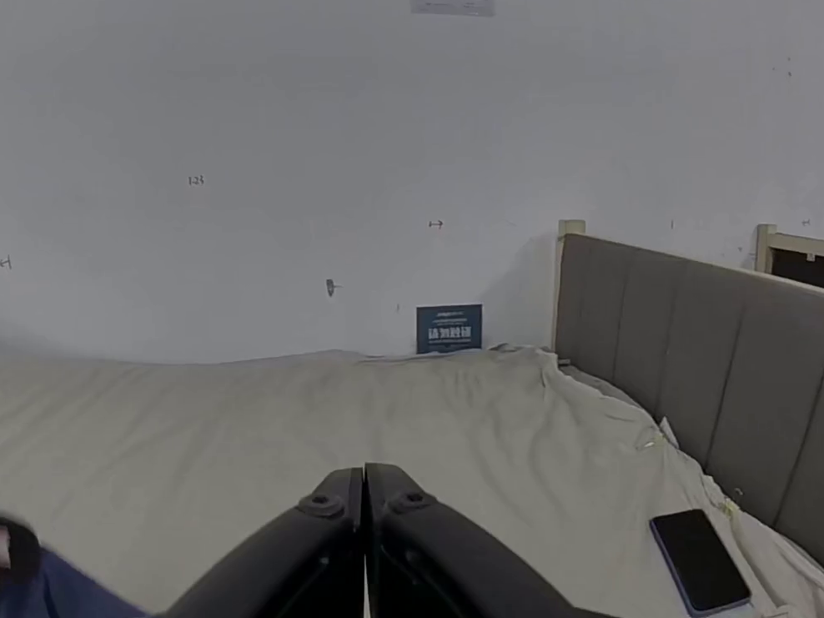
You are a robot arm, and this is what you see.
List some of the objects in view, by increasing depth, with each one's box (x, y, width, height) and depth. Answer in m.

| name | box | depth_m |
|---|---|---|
| black smartphone | [651, 510, 100, 108] | 0.354 |
| dark blue sign | [417, 304, 65, 50] | 1.243 |

